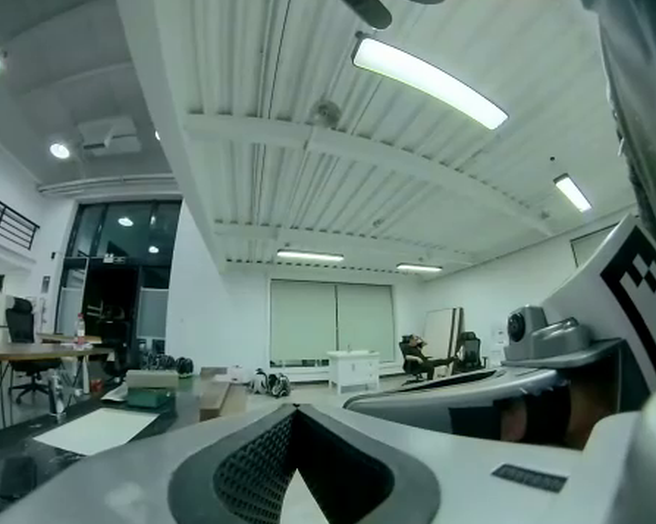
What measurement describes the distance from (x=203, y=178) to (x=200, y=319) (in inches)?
132.06

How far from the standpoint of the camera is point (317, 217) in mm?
3324

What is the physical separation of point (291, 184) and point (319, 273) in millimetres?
3325

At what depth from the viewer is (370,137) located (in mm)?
1947

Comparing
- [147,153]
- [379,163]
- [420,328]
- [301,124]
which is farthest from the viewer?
[420,328]

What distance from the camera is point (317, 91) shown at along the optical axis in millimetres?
1494

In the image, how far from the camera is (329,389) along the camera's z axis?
13.673 ft

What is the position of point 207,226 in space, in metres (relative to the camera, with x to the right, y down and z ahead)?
(-1.639, -0.531, 2.792)

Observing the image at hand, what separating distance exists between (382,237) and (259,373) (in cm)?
354.4

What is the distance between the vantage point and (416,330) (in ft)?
20.201

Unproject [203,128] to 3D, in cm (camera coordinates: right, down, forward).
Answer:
(-92.9, -108.9, 147.2)

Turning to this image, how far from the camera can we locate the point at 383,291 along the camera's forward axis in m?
6.279

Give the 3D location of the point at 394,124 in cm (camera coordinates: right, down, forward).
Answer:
(59.0, -120.1, 181.0)

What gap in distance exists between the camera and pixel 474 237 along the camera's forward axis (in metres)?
4.021

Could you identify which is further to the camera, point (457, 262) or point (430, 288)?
point (430, 288)

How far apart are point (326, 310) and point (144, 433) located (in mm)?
5144

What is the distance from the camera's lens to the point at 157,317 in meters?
4.065

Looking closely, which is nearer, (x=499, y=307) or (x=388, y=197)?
(x=388, y=197)

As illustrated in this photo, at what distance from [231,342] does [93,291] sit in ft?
12.539

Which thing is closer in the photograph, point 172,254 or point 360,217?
point 360,217

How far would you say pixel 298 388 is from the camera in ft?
13.812

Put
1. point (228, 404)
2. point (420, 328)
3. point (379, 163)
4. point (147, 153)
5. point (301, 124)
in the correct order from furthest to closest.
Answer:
1. point (420, 328)
2. point (147, 153)
3. point (228, 404)
4. point (379, 163)
5. point (301, 124)

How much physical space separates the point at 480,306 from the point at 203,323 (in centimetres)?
630.4
